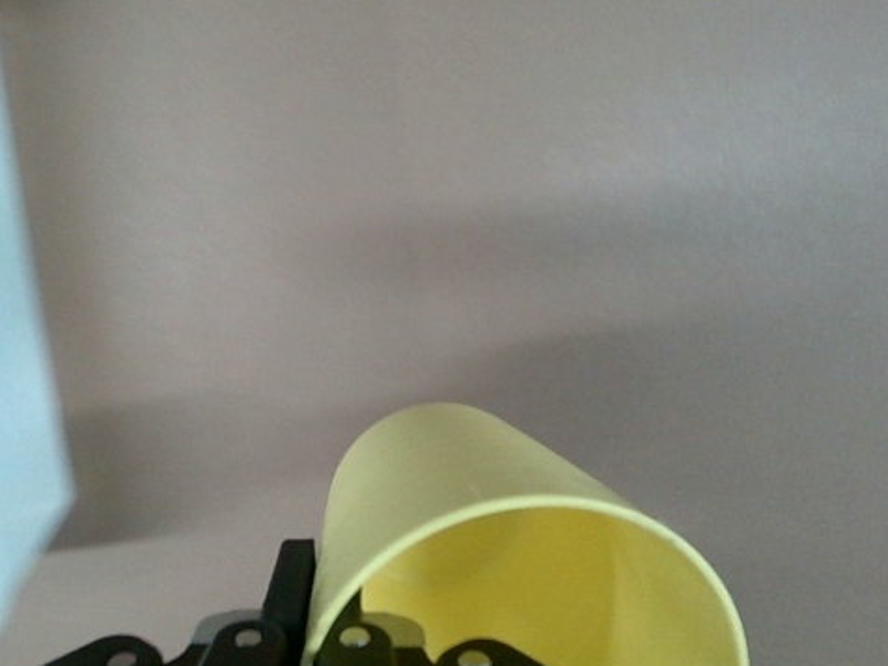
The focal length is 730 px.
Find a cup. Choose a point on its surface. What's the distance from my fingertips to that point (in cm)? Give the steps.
Where the fingertips would meet: pixel (318, 611), depth ≈ 16.4 cm
Cup: pixel (609, 624), depth ≈ 16.9 cm
Ahead = object depth - fingertip depth = 16.9 - 16.4 = 0.5 cm
Right of the fingertips ≈ 6.8 cm
Down from the fingertips ≈ 0.5 cm
Distance = sqrt(ahead^2 + right^2 + down^2) = sqrt(0.5^2 + 6.8^2 + 0.5^2) = 6.8 cm
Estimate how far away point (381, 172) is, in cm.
31.2
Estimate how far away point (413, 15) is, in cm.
30.5
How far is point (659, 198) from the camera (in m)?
0.32
